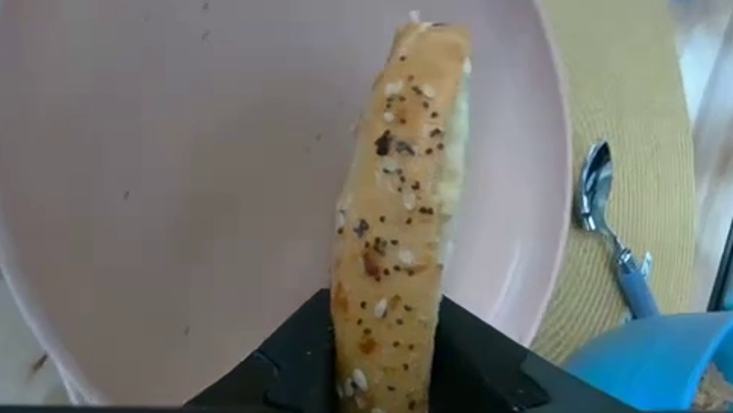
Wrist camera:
Depth to the surface at (208, 254), please. (in cm)

13.1

Please determine how far apart the surface at (506, 369) and the surface at (425, 161) are. (in cm)

3.2

Estimate the true distance between the surface at (415, 9) and the surface at (650, 46). (in cm)

20.1

Out of the surface at (90, 392) and the surface at (650, 46), which is closer in?

surface at (90, 392)

Estimate depth: the surface at (415, 9). (in cm)

18.2

I'd like to know the distance between the surface at (208, 254) and the surface at (90, 392). (in cm)

4.6

Please report the distance between the lens and the surface at (425, 161). (in cm)

7.5

depth check: the surface at (175, 286) beyond the surface at (506, 369)? Return a boolean.

true

